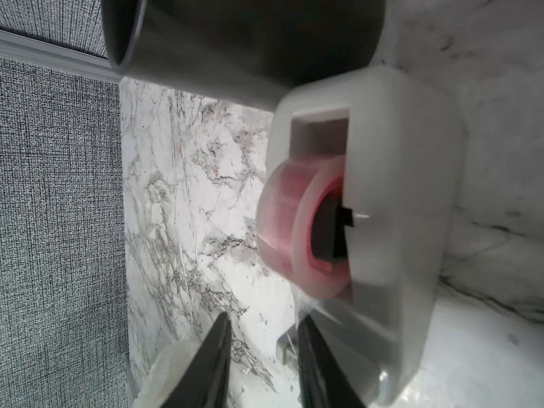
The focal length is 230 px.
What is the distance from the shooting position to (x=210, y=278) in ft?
0.775

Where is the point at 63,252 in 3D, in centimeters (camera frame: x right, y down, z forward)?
(-50.8, 10.9, 53.7)

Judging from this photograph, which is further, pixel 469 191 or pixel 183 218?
pixel 183 218

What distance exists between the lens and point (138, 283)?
475mm

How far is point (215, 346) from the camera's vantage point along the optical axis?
7.5 centimetres

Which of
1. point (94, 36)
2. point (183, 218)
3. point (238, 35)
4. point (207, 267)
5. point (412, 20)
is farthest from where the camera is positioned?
point (94, 36)

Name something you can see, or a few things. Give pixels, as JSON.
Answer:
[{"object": "tape dispenser", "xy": [404, 212]}]

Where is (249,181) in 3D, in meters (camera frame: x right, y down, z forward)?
(-0.018, -0.017, 0.177)

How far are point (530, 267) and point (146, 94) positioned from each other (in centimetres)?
44.2

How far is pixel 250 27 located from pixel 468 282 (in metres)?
0.112

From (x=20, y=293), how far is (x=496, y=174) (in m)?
0.800

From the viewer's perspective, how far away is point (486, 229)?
3.23 inches

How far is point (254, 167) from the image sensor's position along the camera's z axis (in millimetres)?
173

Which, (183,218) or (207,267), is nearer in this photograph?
(207,267)

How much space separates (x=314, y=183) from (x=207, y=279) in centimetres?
20.8

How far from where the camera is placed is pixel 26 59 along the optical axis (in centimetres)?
43.6

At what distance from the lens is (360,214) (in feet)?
0.217

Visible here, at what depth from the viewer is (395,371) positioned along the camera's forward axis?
0.277ft
